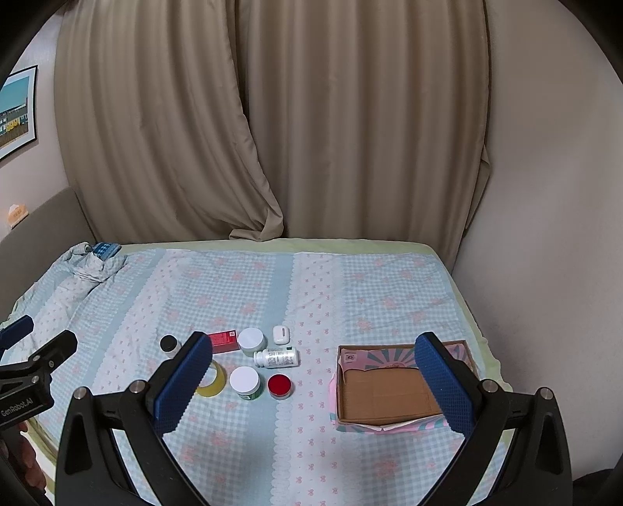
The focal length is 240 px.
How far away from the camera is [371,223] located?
1.025m

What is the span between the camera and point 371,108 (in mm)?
718

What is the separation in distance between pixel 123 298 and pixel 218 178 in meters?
0.621

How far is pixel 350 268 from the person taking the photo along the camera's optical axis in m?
0.829

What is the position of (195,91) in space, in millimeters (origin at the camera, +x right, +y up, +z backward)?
(-428, 646, -627)

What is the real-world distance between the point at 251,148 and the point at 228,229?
0.444m

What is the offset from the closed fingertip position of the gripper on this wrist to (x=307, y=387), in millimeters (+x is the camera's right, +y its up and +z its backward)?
(-12, -248, -387)

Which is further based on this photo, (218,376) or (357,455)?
(218,376)

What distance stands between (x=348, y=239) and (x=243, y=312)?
562mm

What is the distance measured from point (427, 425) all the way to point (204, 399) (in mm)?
521

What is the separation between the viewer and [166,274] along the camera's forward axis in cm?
81.9

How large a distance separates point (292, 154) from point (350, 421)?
0.853 meters

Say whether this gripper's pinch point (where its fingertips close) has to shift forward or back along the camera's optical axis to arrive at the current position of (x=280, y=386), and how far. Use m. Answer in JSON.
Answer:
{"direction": "forward", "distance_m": 0.355}

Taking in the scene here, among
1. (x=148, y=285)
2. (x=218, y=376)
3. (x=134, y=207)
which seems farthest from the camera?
(x=134, y=207)

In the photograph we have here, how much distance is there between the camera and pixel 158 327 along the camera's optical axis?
2.072 ft

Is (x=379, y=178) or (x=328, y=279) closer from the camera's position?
(x=328, y=279)

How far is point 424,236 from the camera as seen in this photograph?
1021 mm

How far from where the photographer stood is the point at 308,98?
694mm

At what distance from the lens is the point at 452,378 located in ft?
0.233

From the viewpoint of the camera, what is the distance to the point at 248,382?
1.566 feet

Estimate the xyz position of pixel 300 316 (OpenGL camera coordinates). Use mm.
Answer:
(-33, -144, -682)

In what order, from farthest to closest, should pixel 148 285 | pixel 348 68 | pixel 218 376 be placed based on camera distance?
pixel 148 285
pixel 348 68
pixel 218 376

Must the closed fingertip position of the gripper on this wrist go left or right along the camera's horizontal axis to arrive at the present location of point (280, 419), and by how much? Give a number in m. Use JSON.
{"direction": "left", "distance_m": 0.069}

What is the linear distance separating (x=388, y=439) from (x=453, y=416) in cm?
46.7

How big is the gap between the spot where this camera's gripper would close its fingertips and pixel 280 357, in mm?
454

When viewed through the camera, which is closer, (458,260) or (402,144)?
(402,144)

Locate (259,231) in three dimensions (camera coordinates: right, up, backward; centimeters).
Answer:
(-22.8, 15.2, -101.6)
